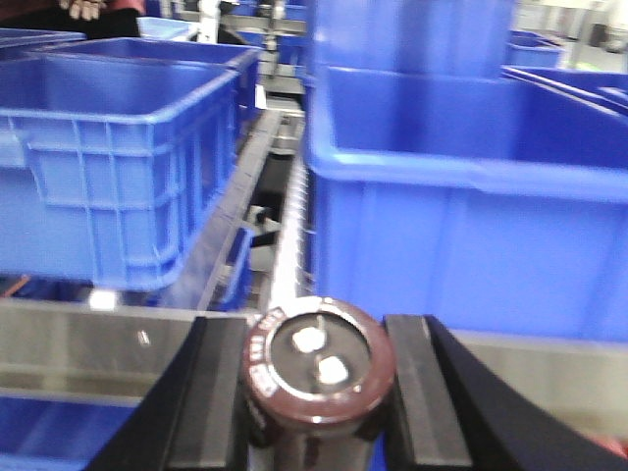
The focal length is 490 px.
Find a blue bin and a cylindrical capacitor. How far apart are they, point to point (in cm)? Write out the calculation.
Blue bin: at (119, 149), depth ≈ 39.9 cm
Cylindrical capacitor: at (319, 360), depth ≈ 9.1 cm
Offset in the image plane ≈ 18.0 cm
Depth offset = 39.9 - 9.1 = 30.8 cm
Straight-line distance = √(offset in the image plane² + depth offset²) = √(18.0² + 30.8²) = 35.7 cm
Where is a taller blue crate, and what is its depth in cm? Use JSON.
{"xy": [16, 41], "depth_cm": 91.9}
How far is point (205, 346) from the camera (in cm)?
9.6
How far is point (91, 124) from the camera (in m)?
0.389
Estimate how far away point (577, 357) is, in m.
0.418
